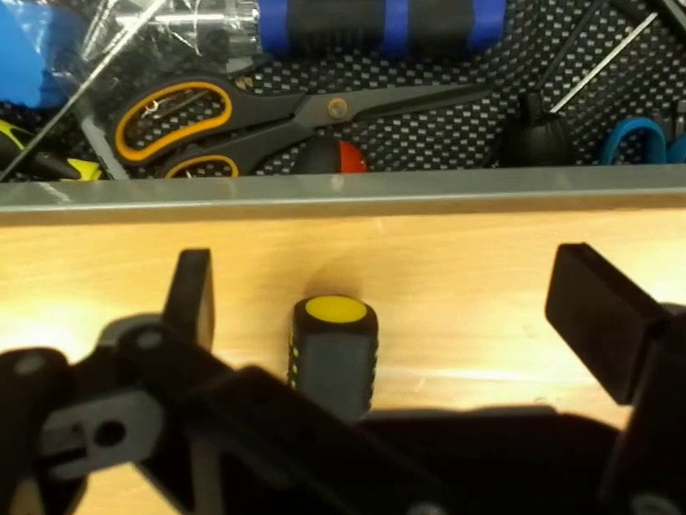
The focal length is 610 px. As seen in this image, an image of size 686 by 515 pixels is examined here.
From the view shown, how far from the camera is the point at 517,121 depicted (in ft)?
1.31

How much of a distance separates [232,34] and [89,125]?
10.2cm

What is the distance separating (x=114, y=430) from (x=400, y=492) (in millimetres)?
56

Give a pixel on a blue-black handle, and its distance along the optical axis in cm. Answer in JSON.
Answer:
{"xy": [378, 13], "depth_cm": 35.0}

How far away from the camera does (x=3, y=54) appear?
1.087 feet

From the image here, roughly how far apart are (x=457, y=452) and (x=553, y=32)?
36.7 cm

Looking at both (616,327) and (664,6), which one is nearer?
(616,327)

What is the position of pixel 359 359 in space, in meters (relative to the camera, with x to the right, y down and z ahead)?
(0.006, 0.038, 0.231)

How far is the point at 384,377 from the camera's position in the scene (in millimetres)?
267

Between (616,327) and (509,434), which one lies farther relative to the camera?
(616,327)

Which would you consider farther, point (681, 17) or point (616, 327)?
point (681, 17)

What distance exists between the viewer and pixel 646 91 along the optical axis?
41.0 centimetres

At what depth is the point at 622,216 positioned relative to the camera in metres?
0.26

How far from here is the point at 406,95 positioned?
15.31 inches

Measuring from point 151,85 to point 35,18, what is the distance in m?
0.07

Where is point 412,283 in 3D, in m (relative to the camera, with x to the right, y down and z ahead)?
(0.029, 0.011, 0.258)

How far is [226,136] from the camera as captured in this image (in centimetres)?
38.0

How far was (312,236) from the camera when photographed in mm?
248
